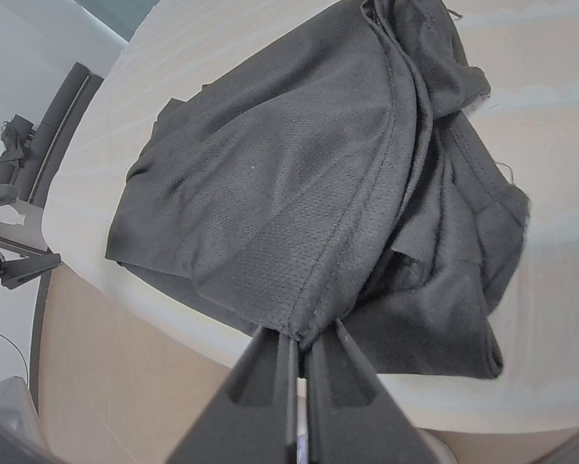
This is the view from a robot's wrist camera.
Which object, the surface at <151, 288> or the surface at <313, 84>, has more distance to the camera? Use a full sentence. Answer: Measured from the camera, the farther of the surface at <151, 288> and the surface at <313, 84> is the surface at <151, 288>.
I'd like the distance from the camera to the surface at <511, 42>. Use a full sentence. Answer: The camera is separated from the surface at <511, 42> by 0.10 m.
How far apart, point to point, are the surface at <70, 193> and the surface at <267, 59>? Use a full sentence. Answer: Between the surface at <70, 193> and the surface at <267, 59>, the distance is 0.57 m.
